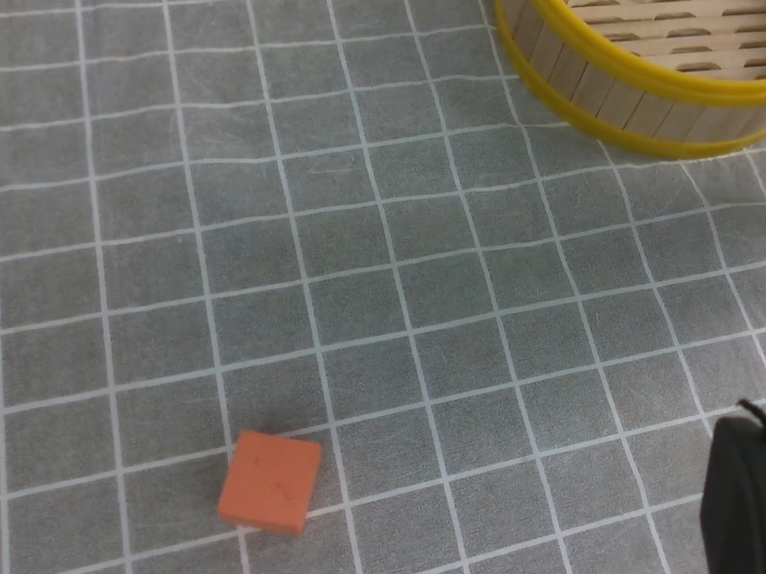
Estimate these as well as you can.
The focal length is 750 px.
in the photo, does the orange block at x=269, y=480 have to go down or up to get to the steamer?
Up
Using the orange block at x=269, y=480 as the anchor, say whether the steamer is right or left of it in the image.
Right
Check this for me: is the orange block at x=269, y=480 wider than 6 cm? Reply YES or NO.
NO
